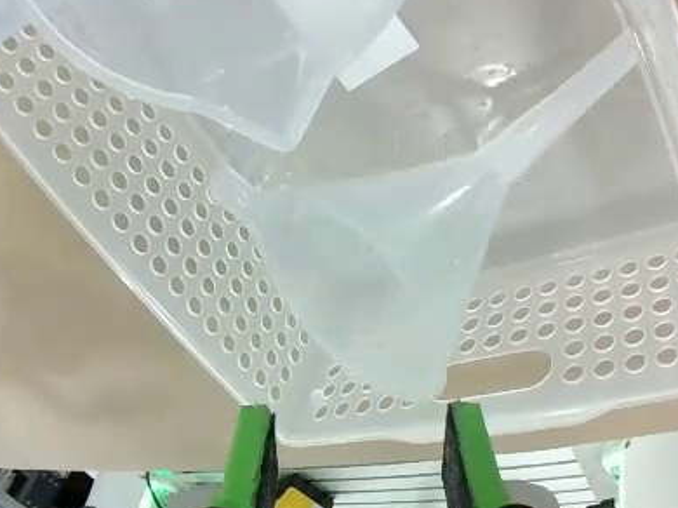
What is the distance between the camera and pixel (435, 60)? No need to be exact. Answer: Looks like 23 cm.
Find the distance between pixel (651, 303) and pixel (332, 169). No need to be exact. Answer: I'd say 15 cm.
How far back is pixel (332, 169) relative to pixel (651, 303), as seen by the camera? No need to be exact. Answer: 5 cm, approximately.
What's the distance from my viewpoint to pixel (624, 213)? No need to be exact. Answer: Looks like 24 cm.
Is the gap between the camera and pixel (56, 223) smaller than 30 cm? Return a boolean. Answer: False
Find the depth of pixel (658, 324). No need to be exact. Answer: 22 cm from the camera.
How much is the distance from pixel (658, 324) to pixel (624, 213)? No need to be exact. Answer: Estimated: 5 cm.
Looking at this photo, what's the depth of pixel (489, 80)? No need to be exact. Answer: I'd say 23 cm.
